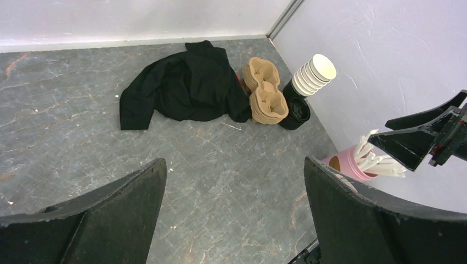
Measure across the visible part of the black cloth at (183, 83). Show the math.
Physical size ≈ 30.5 cm
Endpoints: (126, 88), (238, 80)
Size in pixels = √((238 - 126)² + (88 - 80)²) = 112 px
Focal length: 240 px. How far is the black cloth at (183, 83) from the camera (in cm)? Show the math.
Depth = focal length · physical size / size in pixels = 240 · 30.5 / 112 = 65.4 cm
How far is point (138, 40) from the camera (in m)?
0.678
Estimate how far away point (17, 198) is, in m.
0.420
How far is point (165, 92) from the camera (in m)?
0.595
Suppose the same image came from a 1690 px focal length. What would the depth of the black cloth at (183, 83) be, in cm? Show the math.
Depth = focal length · physical size / size in pixels = 1690 · 30.5 / 112 = 460.2 cm
